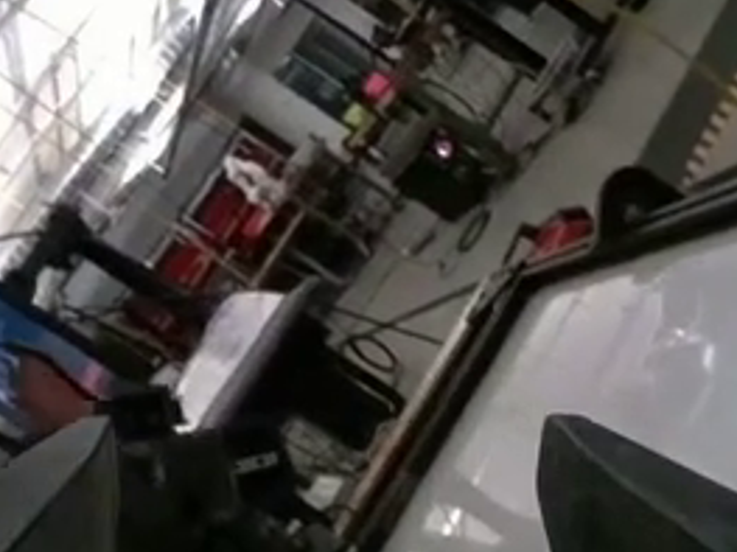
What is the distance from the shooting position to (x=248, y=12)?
523.8cm

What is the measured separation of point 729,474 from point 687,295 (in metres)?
0.178

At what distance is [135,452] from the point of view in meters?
0.590

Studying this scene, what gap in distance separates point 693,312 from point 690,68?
364.2 cm

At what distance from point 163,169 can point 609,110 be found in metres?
2.393

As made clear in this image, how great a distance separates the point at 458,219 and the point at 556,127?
73.1 cm

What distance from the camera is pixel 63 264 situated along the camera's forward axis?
1.589 metres

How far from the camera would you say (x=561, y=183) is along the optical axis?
4.577 meters

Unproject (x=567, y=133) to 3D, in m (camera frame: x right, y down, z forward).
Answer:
(1.022, -0.747, 5.024)

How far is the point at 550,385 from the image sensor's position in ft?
2.322

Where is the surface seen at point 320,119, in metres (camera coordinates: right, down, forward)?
(-0.294, -0.908, 5.363)

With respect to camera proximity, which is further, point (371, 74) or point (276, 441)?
point (371, 74)

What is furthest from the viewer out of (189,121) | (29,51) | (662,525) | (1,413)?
(189,121)

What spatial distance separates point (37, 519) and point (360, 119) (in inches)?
208.36

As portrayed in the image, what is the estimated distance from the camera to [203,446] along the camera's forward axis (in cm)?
58.2

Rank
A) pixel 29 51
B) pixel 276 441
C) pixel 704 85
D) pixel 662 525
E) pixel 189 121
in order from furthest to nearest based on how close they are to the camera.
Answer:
pixel 189 121 > pixel 29 51 > pixel 704 85 > pixel 276 441 > pixel 662 525

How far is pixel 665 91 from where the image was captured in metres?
4.083

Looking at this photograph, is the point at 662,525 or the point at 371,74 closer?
the point at 662,525

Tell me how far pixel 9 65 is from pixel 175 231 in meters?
1.280

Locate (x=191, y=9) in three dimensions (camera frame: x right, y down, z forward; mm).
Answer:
(-1000, -1492, 5091)

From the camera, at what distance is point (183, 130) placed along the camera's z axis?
5.193 metres

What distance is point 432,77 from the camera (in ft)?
17.716

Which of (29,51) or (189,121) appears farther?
(189,121)
